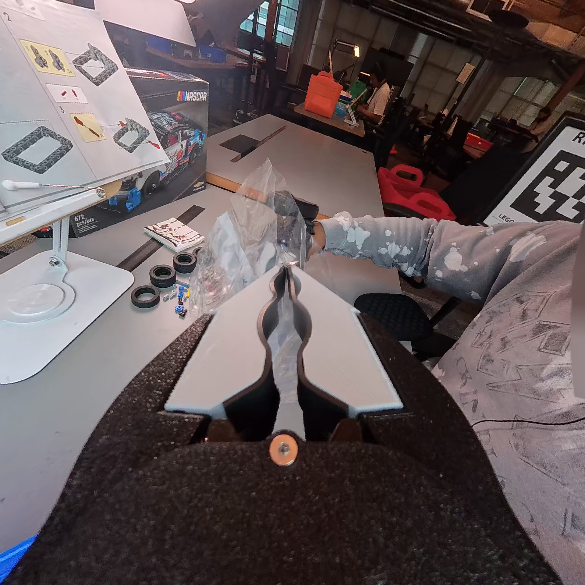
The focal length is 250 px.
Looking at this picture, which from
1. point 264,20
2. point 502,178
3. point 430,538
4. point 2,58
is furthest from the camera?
point 264,20

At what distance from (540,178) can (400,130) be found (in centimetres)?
260.4

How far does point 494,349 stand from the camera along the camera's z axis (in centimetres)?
35.7

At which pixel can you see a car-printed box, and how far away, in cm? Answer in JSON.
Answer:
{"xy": [177, 126], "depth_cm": 55.8}

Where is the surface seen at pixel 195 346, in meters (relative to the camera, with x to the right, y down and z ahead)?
(-0.032, 0.018, 0.082)

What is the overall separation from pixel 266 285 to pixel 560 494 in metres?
0.365

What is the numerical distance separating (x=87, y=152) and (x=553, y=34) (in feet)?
24.755

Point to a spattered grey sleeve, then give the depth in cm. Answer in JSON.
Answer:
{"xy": [411, 246], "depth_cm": 51.0}

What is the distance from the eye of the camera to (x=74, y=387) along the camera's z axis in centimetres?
31.2

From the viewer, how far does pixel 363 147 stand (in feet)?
9.376

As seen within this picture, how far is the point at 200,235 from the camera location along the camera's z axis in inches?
22.80

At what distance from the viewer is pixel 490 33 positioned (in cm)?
438.2

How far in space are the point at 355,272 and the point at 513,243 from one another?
326mm

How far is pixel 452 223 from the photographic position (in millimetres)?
511

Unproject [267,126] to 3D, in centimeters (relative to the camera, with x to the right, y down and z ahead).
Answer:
(-14.0, -93.8, 138.7)

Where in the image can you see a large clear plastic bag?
(253, 228)

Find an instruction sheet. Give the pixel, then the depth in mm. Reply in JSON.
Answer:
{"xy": [63, 95], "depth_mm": 297}

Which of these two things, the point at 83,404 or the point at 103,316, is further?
the point at 103,316

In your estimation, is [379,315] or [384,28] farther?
[384,28]

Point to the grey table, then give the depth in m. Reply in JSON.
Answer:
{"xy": [95, 395], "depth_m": 0.312}

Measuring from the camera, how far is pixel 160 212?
24.23 inches

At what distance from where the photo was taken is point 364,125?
2854 mm
